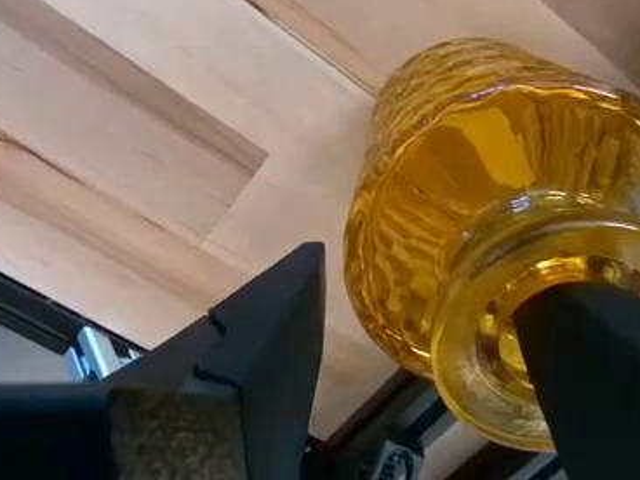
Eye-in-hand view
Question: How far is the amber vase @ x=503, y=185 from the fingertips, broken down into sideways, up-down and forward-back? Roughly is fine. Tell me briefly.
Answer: Looks like 11 millimeters to the right, 19 millimeters up and 7 millimeters back.

